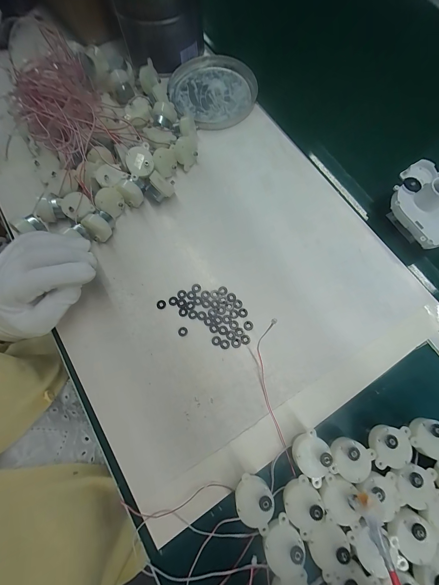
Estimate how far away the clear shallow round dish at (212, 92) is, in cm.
35.2
